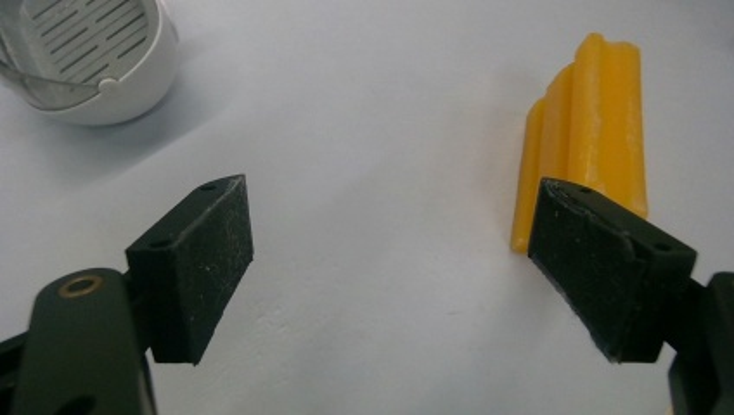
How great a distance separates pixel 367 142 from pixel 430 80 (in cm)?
7.1

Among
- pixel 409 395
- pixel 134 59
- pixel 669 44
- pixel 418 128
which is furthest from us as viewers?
pixel 669 44

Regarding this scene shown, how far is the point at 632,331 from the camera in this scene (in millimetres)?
72

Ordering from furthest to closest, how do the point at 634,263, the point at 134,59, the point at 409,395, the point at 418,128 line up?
the point at 418,128 > the point at 134,59 > the point at 409,395 > the point at 634,263

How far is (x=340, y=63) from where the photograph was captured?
26.5 centimetres

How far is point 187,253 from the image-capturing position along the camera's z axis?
0.074 m

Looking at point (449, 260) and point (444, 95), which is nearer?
point (449, 260)

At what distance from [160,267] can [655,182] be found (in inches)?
11.47

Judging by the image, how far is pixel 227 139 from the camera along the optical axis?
231mm

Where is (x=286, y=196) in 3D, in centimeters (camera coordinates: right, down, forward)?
(-4.7, -0.7, 21.9)

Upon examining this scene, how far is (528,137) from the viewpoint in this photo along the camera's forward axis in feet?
0.802

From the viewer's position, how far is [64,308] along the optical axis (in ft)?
0.207

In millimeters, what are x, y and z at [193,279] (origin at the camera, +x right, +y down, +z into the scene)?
(-35, 14, 76)

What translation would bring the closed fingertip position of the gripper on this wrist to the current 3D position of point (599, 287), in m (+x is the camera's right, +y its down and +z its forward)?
(0.040, 0.015, -0.032)

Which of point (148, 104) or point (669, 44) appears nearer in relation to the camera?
point (148, 104)

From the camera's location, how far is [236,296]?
0.193 metres

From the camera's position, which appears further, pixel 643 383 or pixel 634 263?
pixel 643 383

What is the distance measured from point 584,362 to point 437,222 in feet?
0.347

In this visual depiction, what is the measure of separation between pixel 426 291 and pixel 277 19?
0.727 feet

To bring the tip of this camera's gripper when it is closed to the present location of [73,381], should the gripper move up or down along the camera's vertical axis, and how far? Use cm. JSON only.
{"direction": "down", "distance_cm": 2.2}

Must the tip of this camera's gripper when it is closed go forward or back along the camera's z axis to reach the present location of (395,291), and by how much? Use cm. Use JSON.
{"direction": "forward", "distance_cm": 9.0}

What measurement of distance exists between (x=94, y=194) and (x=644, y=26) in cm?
42.1

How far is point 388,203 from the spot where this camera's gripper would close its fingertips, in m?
0.112

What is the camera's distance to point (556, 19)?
0.303 m

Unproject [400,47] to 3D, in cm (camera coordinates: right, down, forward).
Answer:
(2.5, -11.8, 27.7)

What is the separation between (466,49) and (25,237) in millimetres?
301

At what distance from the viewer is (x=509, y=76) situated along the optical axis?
0.900 feet
